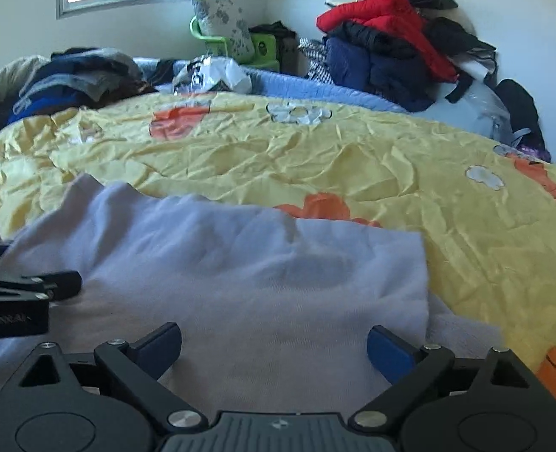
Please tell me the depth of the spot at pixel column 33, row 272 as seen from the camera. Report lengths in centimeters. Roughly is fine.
18

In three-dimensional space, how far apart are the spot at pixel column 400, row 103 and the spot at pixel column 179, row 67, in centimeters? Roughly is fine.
91

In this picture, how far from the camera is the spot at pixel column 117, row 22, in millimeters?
1509

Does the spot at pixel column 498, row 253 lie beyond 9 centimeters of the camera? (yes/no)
Yes.

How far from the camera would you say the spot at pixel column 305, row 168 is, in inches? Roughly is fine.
13

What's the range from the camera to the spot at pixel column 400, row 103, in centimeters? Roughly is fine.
124

